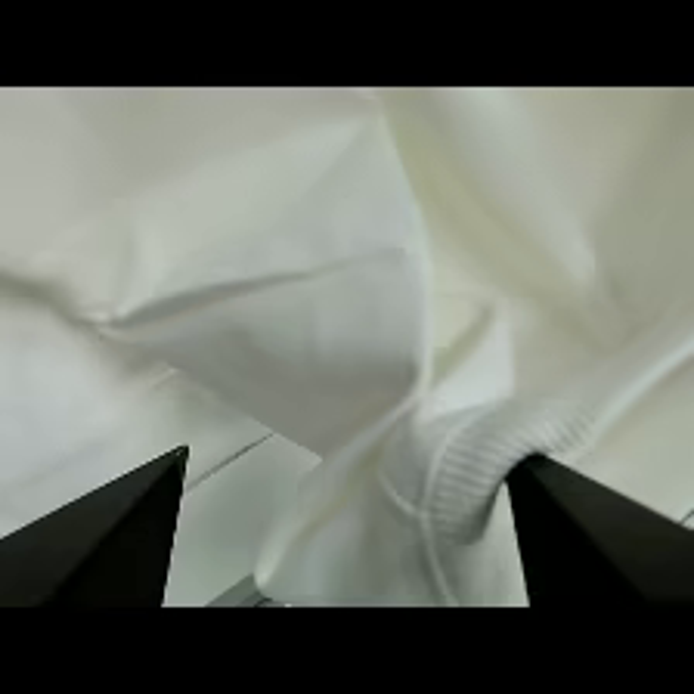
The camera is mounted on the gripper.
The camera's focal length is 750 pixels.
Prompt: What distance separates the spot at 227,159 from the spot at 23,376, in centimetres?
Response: ~11.3 cm

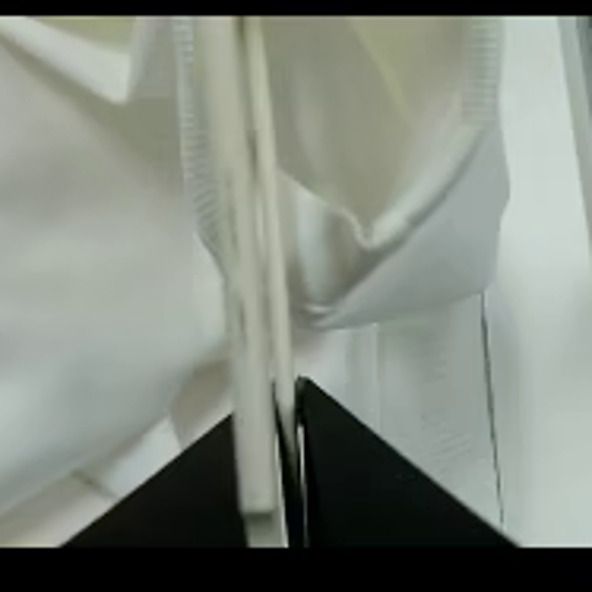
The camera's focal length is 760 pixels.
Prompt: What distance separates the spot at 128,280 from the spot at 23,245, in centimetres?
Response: ~4.3 cm

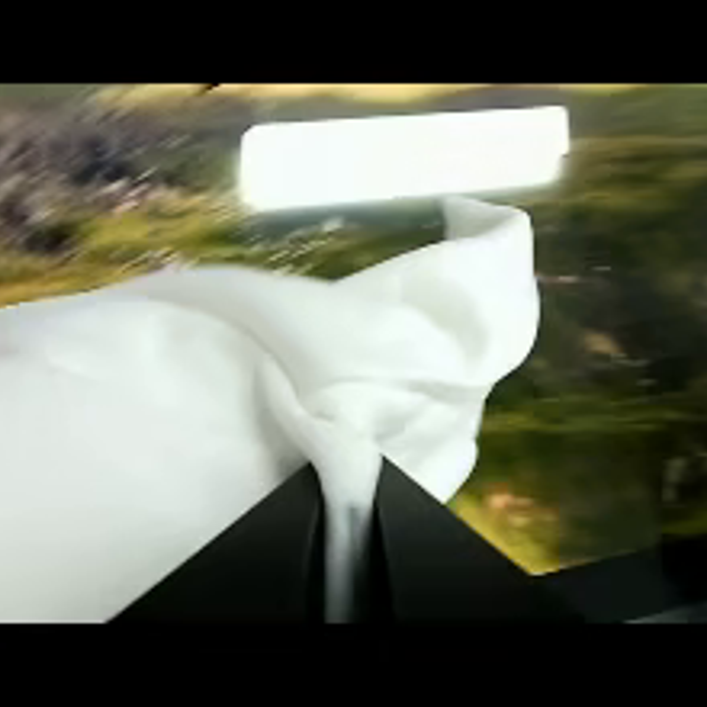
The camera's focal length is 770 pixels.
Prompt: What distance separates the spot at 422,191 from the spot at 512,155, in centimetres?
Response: ~6.2 cm

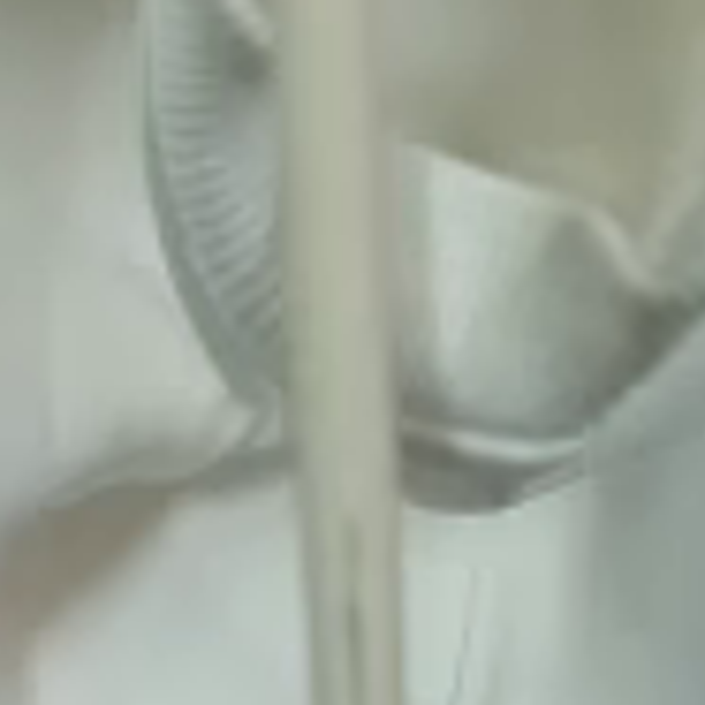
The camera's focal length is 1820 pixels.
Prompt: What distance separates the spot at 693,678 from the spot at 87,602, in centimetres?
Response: ~11.0 cm

